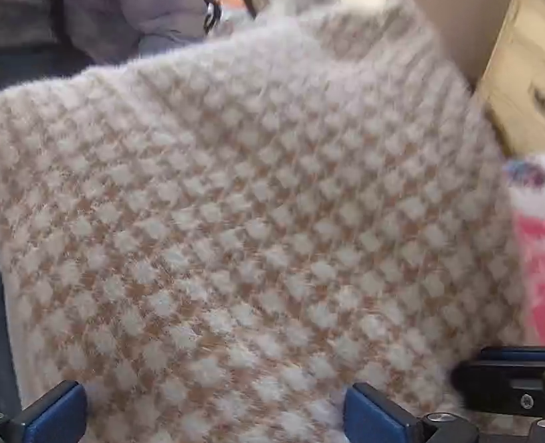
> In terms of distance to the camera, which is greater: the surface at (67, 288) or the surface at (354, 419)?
The surface at (67, 288)
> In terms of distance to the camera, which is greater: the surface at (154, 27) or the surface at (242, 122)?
The surface at (154, 27)
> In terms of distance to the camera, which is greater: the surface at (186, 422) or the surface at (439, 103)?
The surface at (439, 103)
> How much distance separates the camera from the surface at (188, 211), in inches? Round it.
7 in
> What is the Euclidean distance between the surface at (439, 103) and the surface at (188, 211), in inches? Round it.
5 in
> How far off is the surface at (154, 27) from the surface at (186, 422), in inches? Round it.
30 in
